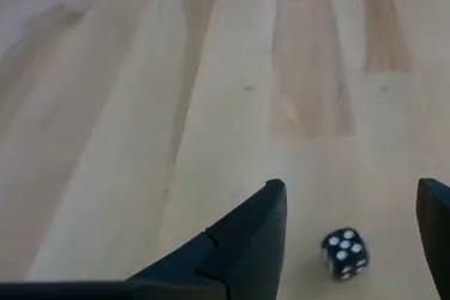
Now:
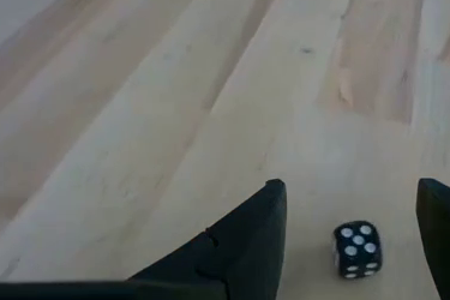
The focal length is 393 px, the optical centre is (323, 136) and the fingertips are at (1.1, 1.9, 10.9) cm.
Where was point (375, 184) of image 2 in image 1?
[343, 193]
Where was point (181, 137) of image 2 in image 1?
[157, 190]
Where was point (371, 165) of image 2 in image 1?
[335, 177]
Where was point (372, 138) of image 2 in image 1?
[328, 154]
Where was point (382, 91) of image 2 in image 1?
[324, 110]
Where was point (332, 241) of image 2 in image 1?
[322, 251]
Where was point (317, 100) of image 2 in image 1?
[270, 130]
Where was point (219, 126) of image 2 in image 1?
[189, 173]
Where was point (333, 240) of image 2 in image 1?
[322, 250]
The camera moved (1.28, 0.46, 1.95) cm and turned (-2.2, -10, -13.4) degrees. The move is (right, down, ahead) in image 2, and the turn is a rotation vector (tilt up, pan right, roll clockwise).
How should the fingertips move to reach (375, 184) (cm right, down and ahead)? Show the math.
Same point in image 1: (343, 193)
Lens distortion: small
With the camera's turn undone = (343, 193) rotated by (2.2, 10, 13.4) degrees = (400, 190)
Shift in x = 400 − 375 = 25 px
Pixels from centre = 400 − 323 = 77 px
Depth = (focal length × move right − pixels from centre × move ahead) ÷ shift = (393 × 1.28 − 77 × 1.95) ÷ 25 = (503.04 − 150.15) ÷ 25 = 352.89 ÷ 25 = 14.1 cm
Right of the camera = (x − centre x) × depth ÷ focal length = (375 − 323) × 14.1 ÷ 393 = 1.9 cm
Down from the camera = (y − centre y) × depth ÷ focal length = (184 − 136) × 14.1 ÷ 393 = 1.7 cm
From the fingertips = (right, down, depth) − fingertips = (1.9, 1.7, 14.1) − (1.1, 1.9, 10.9) = (0.8, -0.2, 3.2) cm
Between the fingers? no
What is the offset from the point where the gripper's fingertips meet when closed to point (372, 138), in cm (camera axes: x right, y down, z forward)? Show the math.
Same point in image 1: (328, 154)
Lens distortion: small
With the camera's turn undone = (328, 154) rotated by (2.2, 10, 13.4) degrees = (394, 148)
Shift in x = 394 − 372 = 22 px
Pixels from centre = 394 − 323 = 71 px
Depth = (focal length × move right − pixels from centre × move ahead) ÷ shift = (393 × 1.28 − 71 × 1.95) ÷ 22 = (503.04 − 138.45) ÷ 22 = 364.59 ÷ 22 = 16.6 cm
Right of the camera = (x − centre x) × depth ÷ focal length = (372 − 323) × 16.6 ÷ 393 = 2.1 cm
Down from the camera = (y − centre y) × depth ÷ focal length = (138 − 136) × 16.6 ÷ 393 = 0.1 cm
From the fingertips = (right, down, depth) − fingertips = (2.1, 0.1, 16.6) − (1.1, 1.9, 10.9) = (1.0, -1.8, 5.7) cm
Between the fingers? no
